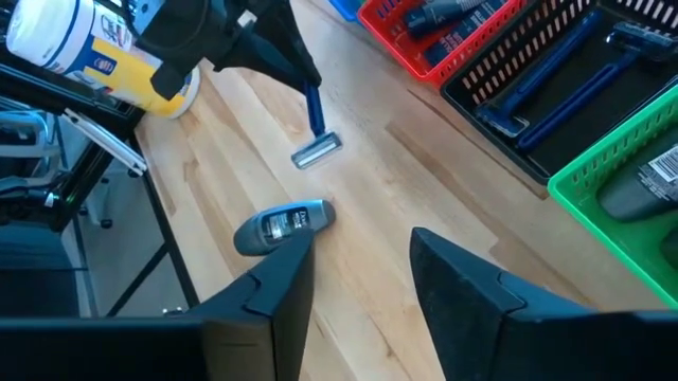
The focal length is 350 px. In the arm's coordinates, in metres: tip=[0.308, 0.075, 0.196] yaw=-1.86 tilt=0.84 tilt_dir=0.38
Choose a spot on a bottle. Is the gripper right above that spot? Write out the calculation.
Bottle: at (639, 194)
Spot straight below the gripper: (500, 268)
Offset right in the picture ≈ 0.091 m
Offset up in the picture ≈ 0.044 m
Picture right, in the arm's axes = (cos(yaw), sin(yaw)) = (cos(-1.86), sin(-1.86)) = (-0.285, -0.958)
Picture up, in the arm's axes = (-sin(yaw), cos(yaw)) = (0.958, -0.285)
Move = offset right · picture right + offset up · picture up = 0.091 · (-0.285, -0.958) + 0.044 · (0.958, -0.285) = (0.016, -0.100) m
Target = tip + move = (0.308, 0.075) + (0.016, -0.100) = (0.324, -0.025) m
Length of the move = √(0.016² + (-0.100)²) = 0.101 m
Lined up (within 0.02 m)? 0.101 ≥ 0.02, so no
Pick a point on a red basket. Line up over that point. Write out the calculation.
Red basket: at (392, 30)
Spot straight below the gripper: (500, 268)
Offset right in the picture ≈ -0.069 m
Offset up in the picture ≈ 0.237 m
Picture right, in the arm's axes = (cos(yaw), sin(yaw)) = (cos(-1.86), sin(-1.86)) = (-0.285, -0.958)
Picture up, in the arm's axes = (-sin(yaw), cos(yaw)) = (0.958, -0.285)
Move = offset right · picture right + offset up · picture up = -0.069 · (-0.285, -0.958) + 0.237 · (0.958, -0.285) = (0.247, -0.001) m
Target = tip + move = (0.308, 0.075) + (0.247, -0.001) = (0.555, 0.074) m
Length of the move = √(0.247² + (-0.001)²) = 0.247 m
Already lined up (within 0.02 m)? 0.247 ≥ 0.02, so no
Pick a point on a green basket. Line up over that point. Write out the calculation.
Green basket: at (631, 239)
Spot straight below the gripper: (500, 268)
Offset right in the picture ≈ 0.085 m
Offset up in the picture ≈ 0.017 m
Picture right, in the arm's axes = (cos(yaw), sin(yaw)) = (cos(-1.86), sin(-1.86)) = (-0.285, -0.958)
Picture up, in the arm's axes = (-sin(yaw), cos(yaw)) = (0.958, -0.285)
Move = offset right · picture right + offset up · picture up = 0.085 · (-0.285, -0.958) + 0.017 · (0.958, -0.285) = (-0.008, -0.086) m
Target = tip + move = (0.308, 0.075) + (-0.008, -0.086) = (0.300, -0.011) m
Length of the move = √((-0.008)² + (-0.086)²) = 0.086 m
Already lined up (within 0.02 m)? 0.086 ≥ 0.02, so no
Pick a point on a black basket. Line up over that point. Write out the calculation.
Black basket: at (545, 21)
Spot straight below the gripper: (500, 268)
Offset right in the picture ≈ 0.059 m
Offset up in the picture ≈ 0.187 m
Picture right, in the arm's axes = (cos(yaw), sin(yaw)) = (cos(-1.86), sin(-1.86)) = (-0.285, -0.958)
Picture up, in the arm's axes = (-sin(yaw), cos(yaw)) = (0.958, -0.285)
Move = offset right · picture right + offset up · picture up = 0.059 · (-0.285, -0.958) + 0.187 · (0.958, -0.285) = (0.162, -0.110) m
Target = tip + move = (0.308, 0.075) + (0.162, -0.110) = (0.470, -0.035) m
Length of the move = √(0.162² + (-0.110)²) = 0.196 m
Already lined up (within 0.02 m)? 0.196 ≥ 0.02, so no
